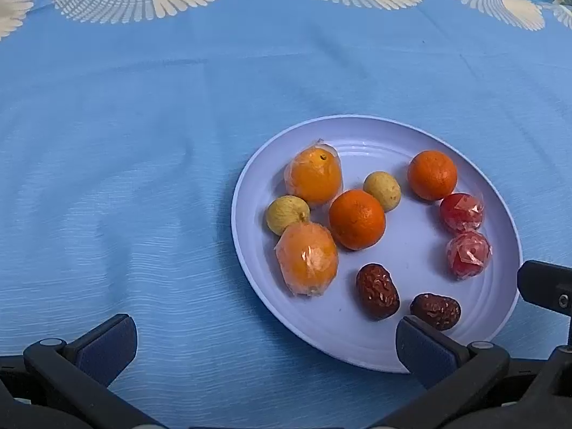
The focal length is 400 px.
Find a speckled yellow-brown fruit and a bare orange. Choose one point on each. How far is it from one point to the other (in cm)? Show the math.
Speckled yellow-brown fruit: pixel (381, 184), depth ≈ 26.7 cm
Bare orange: pixel (356, 218), depth ≈ 24.0 cm
Difference in the image plane ≈ 3.3 cm
Depth difference = 26.7 − 24.0 = 2.7 cm
Total distance = √(difference in the image plane² + depth difference²) = √(3.3² + 2.7²) = 4.3 cm
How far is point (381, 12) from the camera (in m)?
0.470
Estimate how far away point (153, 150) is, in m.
0.303
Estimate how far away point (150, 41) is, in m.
0.393
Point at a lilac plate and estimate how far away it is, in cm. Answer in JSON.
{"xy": [410, 249], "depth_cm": 26.2}
